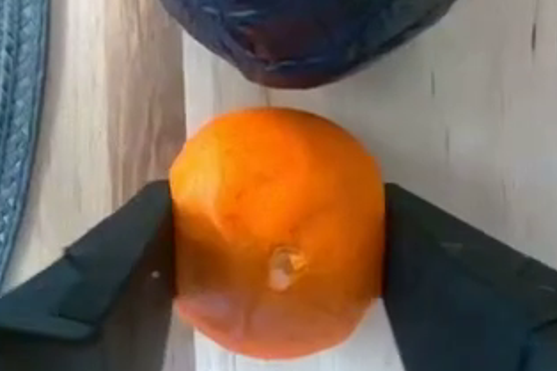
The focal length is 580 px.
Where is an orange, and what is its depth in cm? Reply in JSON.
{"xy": [277, 192], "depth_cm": 9.1}
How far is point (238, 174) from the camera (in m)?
0.092
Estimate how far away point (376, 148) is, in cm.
11.8
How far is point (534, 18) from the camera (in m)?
0.117
